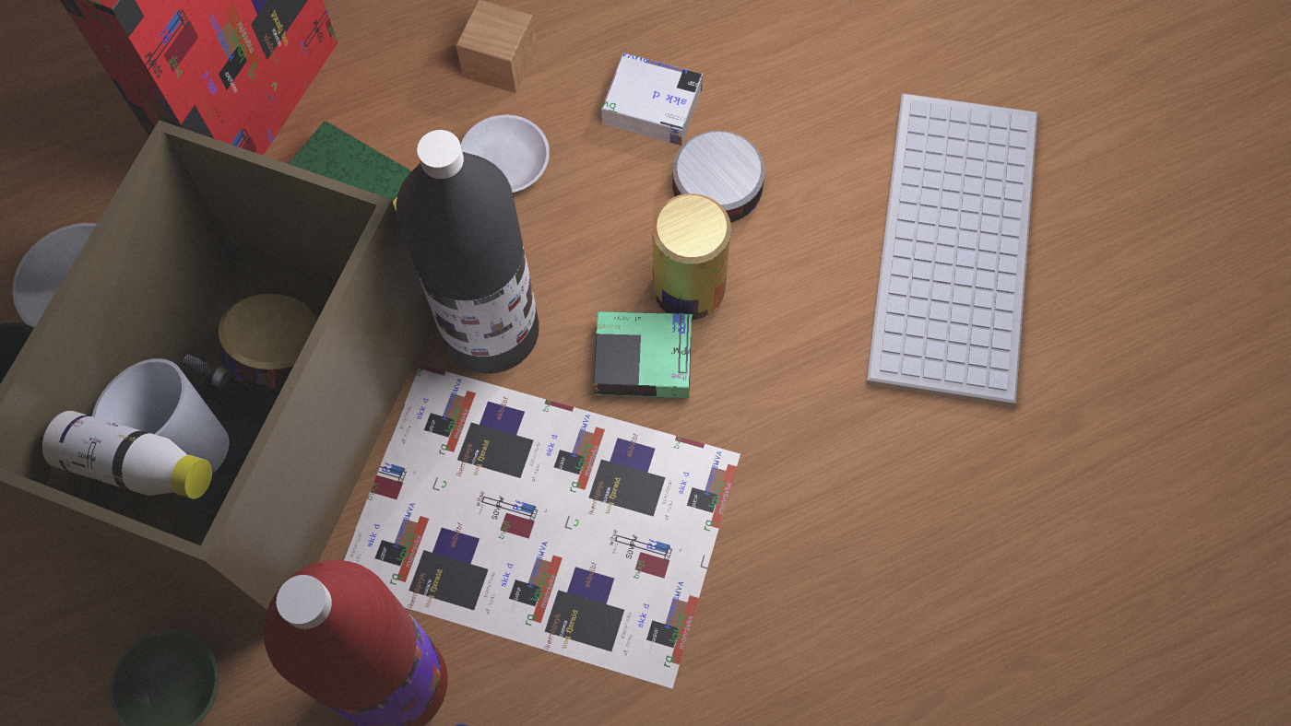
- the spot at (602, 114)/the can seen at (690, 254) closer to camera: the can seen at (690, 254)
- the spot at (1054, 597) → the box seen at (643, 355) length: 40 cm
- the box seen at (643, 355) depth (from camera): 119 cm
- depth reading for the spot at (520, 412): 120 cm
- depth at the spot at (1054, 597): 114 cm
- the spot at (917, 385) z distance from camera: 119 cm
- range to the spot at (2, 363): 115 cm
